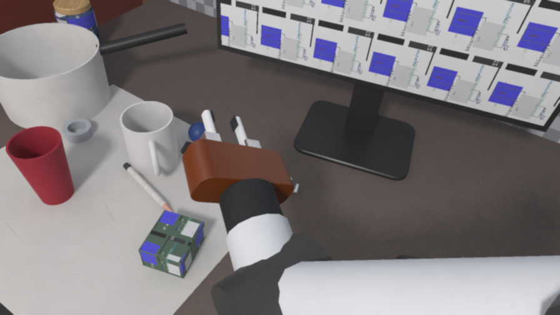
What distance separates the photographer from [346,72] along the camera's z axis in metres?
0.733

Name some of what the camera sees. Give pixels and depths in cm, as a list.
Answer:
- monitor (406, 60): 68.1 cm
- cup (44, 168): 59.7 cm
- box (172, 244): 58.1 cm
- ball (196, 130): 75.8 cm

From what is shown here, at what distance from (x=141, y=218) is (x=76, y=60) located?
1.447ft

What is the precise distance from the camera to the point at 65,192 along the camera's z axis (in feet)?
2.152

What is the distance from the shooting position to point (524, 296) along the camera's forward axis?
0.727ft

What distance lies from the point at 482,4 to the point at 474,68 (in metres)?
0.102

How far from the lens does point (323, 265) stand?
1.090 feet

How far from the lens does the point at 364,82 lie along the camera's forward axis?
73.5cm

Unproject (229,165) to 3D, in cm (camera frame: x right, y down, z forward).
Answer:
(-5.1, 0.8, 42.5)

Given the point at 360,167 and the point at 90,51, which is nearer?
the point at 360,167

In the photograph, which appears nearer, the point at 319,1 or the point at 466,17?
the point at 466,17

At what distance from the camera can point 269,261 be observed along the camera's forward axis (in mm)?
362

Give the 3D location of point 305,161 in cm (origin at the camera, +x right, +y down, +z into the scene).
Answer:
(4.7, 0.8, 77.6)

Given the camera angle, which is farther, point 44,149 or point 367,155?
point 367,155

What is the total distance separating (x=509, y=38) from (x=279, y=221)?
0.459 metres

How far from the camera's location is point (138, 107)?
70.9cm

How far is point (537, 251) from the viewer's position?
67.0 cm

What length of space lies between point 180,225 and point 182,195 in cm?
10.1
